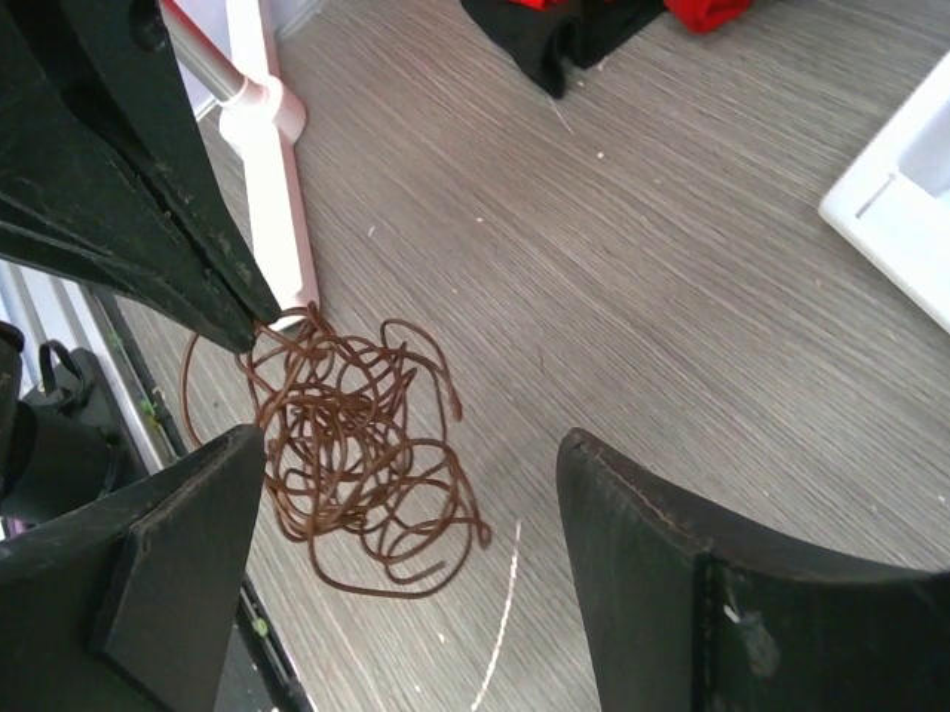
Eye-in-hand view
### Relative to where the hand is now, is the white bin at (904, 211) left or right? Format: JSON
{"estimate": "right"}

### How far must the jaws travel forward to reach the level of the white bin in cm? Format: JSON
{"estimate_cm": 11.1}

